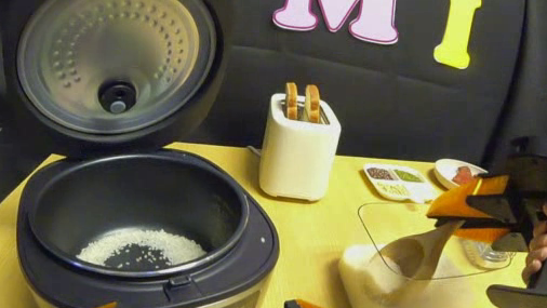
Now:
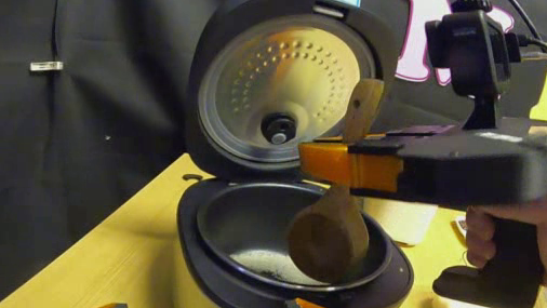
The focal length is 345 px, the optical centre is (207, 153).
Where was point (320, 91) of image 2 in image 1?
[156, 50]
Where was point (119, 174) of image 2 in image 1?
[16, 164]
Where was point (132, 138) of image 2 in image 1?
[14, 127]
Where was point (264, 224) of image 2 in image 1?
[126, 201]
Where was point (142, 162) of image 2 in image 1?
[33, 151]
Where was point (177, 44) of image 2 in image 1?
hidden
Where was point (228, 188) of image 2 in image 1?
[73, 168]
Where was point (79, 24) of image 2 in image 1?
out of view
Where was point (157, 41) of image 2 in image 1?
hidden
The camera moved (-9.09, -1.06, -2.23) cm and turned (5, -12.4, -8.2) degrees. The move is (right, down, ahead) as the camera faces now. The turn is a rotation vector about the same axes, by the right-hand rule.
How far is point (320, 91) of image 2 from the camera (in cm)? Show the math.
In image 1: (156, 50)
Lens distortion: too large to triangulate
Depth by eye ≈ 37.0 cm
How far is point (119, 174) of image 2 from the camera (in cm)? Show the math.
In image 1: (16, 164)
Lens distortion: too large to triangulate
Depth by eye ≈ 96.2 cm
